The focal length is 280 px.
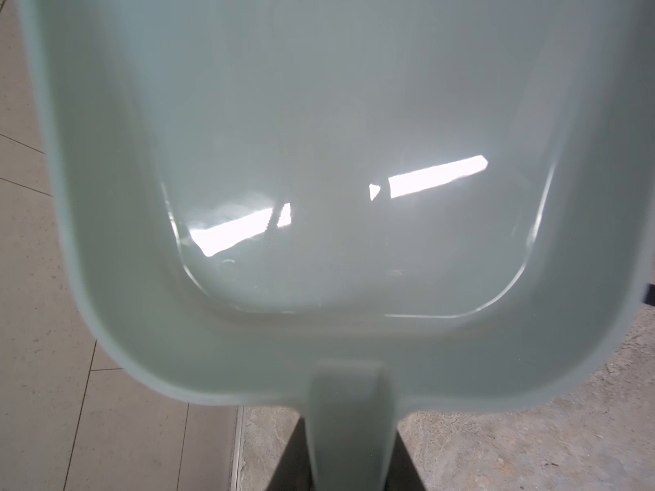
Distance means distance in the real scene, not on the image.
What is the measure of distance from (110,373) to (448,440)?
36.1 cm

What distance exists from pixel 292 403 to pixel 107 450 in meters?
0.34

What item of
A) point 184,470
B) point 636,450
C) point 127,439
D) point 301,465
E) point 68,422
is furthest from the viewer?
point 184,470

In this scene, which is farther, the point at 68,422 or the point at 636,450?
the point at 68,422

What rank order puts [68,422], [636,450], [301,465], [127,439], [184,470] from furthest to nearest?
[184,470], [127,439], [68,422], [636,450], [301,465]

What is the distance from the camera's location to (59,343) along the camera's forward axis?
0.892 ft

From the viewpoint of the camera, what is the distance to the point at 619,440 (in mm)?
206

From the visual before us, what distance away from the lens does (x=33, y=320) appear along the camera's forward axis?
26.1 centimetres

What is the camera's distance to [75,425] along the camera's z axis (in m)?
0.27

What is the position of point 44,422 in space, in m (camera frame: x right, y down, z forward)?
(-0.254, 0.150, 0.252)

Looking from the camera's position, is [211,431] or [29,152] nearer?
[29,152]

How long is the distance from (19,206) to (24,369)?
137 mm

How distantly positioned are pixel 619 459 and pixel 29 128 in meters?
0.59

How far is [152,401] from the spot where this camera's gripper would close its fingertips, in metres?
0.34

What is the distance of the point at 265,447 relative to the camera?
0.35m

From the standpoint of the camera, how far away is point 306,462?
0.07 metres

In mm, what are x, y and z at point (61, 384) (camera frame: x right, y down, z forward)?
(-252, 124, 267)

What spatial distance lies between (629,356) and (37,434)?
20.52 inches

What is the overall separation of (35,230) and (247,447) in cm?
32.5

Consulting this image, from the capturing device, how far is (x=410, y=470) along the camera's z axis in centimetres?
6.7

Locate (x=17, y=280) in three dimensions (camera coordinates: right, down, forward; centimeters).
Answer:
(-27.5, 2.9, 25.7)

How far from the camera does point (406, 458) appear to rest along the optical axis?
0.07m

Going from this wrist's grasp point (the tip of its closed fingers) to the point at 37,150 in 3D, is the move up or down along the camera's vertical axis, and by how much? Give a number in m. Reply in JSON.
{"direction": "up", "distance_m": 0.141}

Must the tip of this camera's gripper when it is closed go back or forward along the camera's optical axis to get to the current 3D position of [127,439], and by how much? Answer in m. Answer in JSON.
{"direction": "forward", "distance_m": 0.213}

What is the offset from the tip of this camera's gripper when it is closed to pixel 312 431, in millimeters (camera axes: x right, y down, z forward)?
(-8, -10, -22)

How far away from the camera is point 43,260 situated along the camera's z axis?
0.27 m
